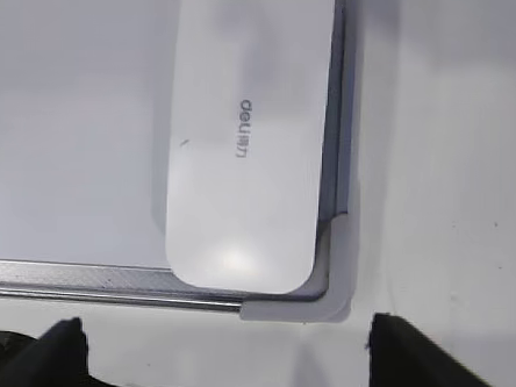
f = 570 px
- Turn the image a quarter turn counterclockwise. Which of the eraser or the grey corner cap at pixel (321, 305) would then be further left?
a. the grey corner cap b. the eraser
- b
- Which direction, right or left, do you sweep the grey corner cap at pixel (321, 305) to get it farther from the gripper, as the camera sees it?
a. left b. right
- b
